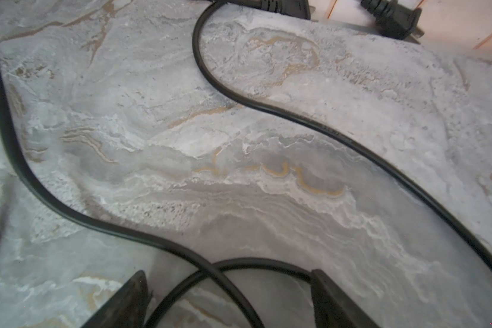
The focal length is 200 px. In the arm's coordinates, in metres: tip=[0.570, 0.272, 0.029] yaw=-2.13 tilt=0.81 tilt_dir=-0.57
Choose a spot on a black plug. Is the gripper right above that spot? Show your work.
Black plug: pixel (291, 5)
Where the gripper would land: (231, 280)
Offset right in the image ≈ 0.046 m
Offset up in the image ≈ 0.186 m
Image right, in the arm's axes = (cos(yaw), sin(yaw)) = (cos(-2.13), sin(-2.13)) = (-0.531, -0.848)
Image up, in the arm's axes = (-sin(yaw), cos(yaw)) = (0.848, -0.531)
Move = offset right · image right + offset up · image up = 0.046 · (-0.531, -0.848) + 0.186 · (0.848, -0.531) = (0.133, -0.138) m
Target = tip + move = (0.570, 0.272) + (0.133, -0.138) = (0.703, 0.134) m
Length of the move = √(0.133² + (-0.138)²) = 0.192 m
Lined up (within 0.02 m)? 0.192 ≥ 0.02, so no
